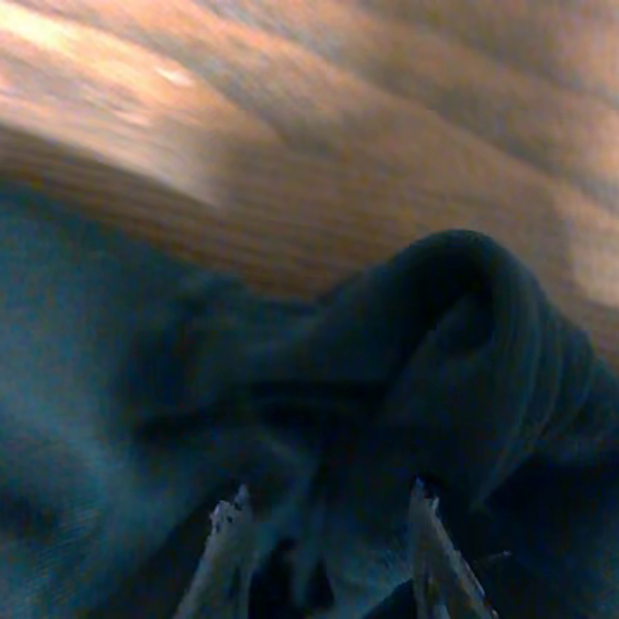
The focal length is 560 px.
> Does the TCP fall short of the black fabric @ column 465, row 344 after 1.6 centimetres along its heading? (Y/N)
Y.
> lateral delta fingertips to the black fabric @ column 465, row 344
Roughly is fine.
I'd say 3 centimetres to the right.
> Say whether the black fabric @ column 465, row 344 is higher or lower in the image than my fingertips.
The black fabric @ column 465, row 344 is higher in the image.
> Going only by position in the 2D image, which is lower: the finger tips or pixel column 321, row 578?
In the 2D image, pixel column 321, row 578 appears lower than the finger tips.
